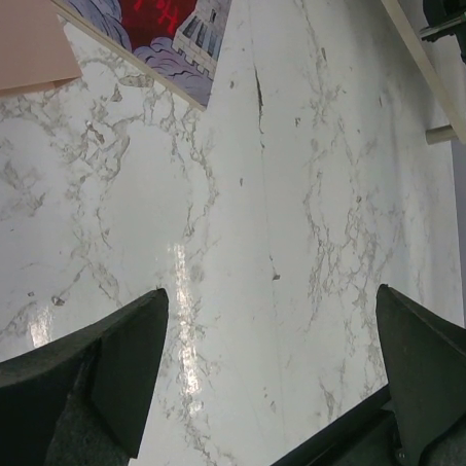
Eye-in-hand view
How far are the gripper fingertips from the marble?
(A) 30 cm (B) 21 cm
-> B
